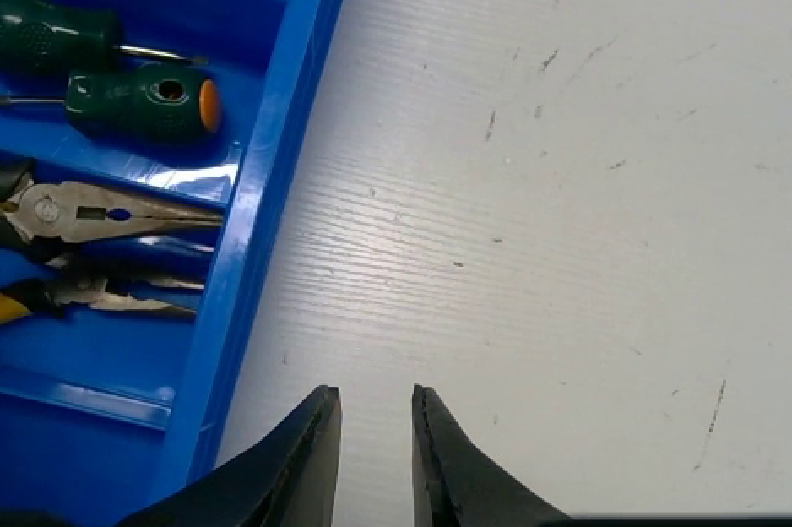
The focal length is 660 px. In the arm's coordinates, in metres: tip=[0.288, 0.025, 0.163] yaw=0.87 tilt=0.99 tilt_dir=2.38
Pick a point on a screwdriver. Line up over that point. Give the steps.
Screwdriver: pixel (168, 103)
Going straight down, the gripper lands at: (356, 398)
Offset right in the image: about -0.078 m
Offset up in the image: about 0.115 m
Image right, in the arm's axes = (cos(yaw), sin(yaw)) = (cos(0.87), sin(0.87)) = (0.645, 0.764)
Image up, in the arm's axes = (-sin(yaw), cos(yaw)) = (-0.764, 0.645)
Move = offset right * image right + offset up * image up = -0.078 * (0.645, 0.764) + 0.115 * (-0.764, 0.645) = (-0.138, 0.015) m
Target = tip + move = (0.288, 0.025) + (-0.138, 0.015) = (0.150, 0.040) m
Length of the move = sqrt((-0.138)^2 + 0.015^2) = 0.139 m
Lined up already (within 0.02 m)? 0.139 >= 0.02, so no
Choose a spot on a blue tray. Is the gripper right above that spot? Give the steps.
Blue tray: pixel (66, 446)
Going straight down, the gripper lands at: (356, 398)
Offset right in the image: about -0.123 m
Offset up in the image: about -0.021 m
Image right, in the arm's axes = (cos(yaw), sin(yaw)) = (cos(0.87), sin(0.87)) = (0.645, 0.764)
Image up, in the arm's axes = (-sin(yaw), cos(yaw)) = (-0.764, 0.645)
Move = offset right * image right + offset up * image up = -0.123 * (0.645, 0.764) + (-0.021) * (-0.764, 0.645) = (-0.063, -0.108) m
Target = tip + move = (0.288, 0.025) + (-0.063, -0.108) = (0.225, -0.083) m
Length of the move = sqrt((-0.063)^2 + (-0.108)^2) = 0.125 m
Lined up (within 0.02 m)? 0.125 >= 0.02, so no
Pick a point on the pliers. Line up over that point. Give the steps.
Pliers: pixel (36, 218)
Going straight down, the gripper lands at: (356, 398)
Offset right in the image: about -0.112 m
Offset up in the image: about 0.060 m
Image right, in the arm's axes = (cos(yaw), sin(yaw)) = (cos(0.87), sin(0.87)) = (0.645, 0.764)
Image up, in the arm's axes = (-sin(yaw), cos(yaw)) = (-0.764, 0.645)
Move = offset right * image right + offset up * image up = -0.112 * (0.645, 0.764) + 0.060 * (-0.764, 0.645) = (-0.118, -0.047) m
Target = tip + move = (0.288, 0.025) + (-0.118, -0.047) = (0.170, -0.022) m
Length of the move = sqrt((-0.118)^2 + (-0.047)^2) = 0.127 m
Lined up already (within 0.02 m)? 0.127 >= 0.02, so no
